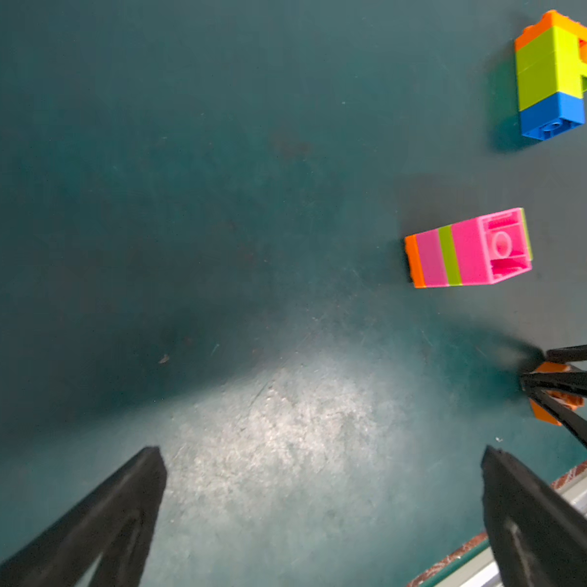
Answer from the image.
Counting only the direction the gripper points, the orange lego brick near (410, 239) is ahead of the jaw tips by 0.130 metres.
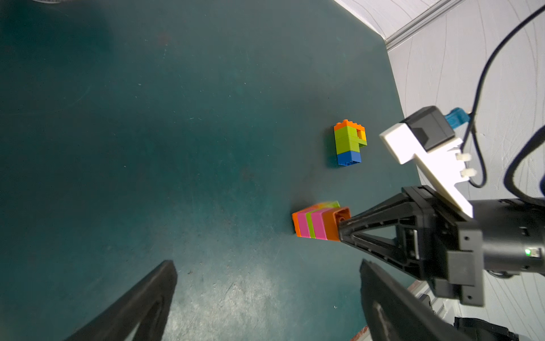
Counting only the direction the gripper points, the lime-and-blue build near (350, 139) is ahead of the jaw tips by 0.279 metres.
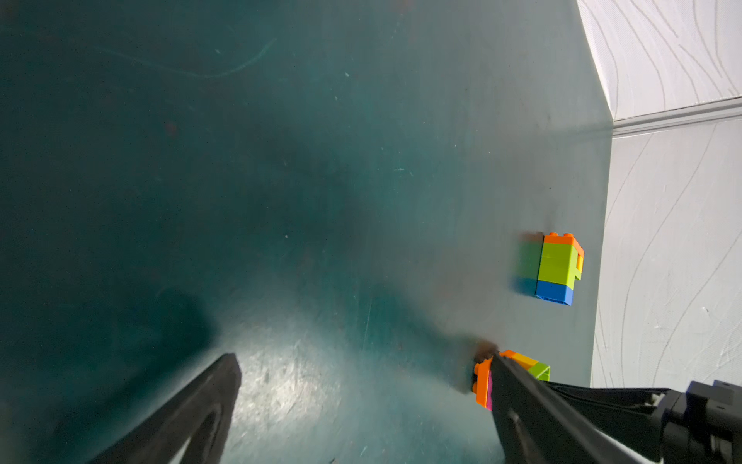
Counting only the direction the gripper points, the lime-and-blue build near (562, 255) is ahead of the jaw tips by 0.204 metres.
